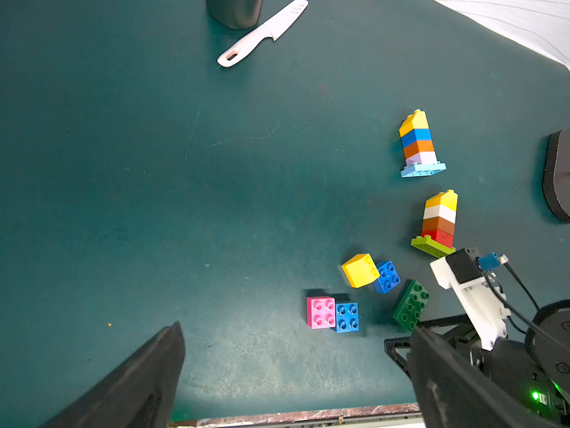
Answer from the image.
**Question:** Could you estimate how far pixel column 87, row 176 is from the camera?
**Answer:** 10.9in

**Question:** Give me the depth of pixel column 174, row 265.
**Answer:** 11.1in

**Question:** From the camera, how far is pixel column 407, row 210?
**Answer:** 14.6in

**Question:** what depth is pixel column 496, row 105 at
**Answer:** 18.5in

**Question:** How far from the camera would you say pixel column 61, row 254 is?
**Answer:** 10.2in

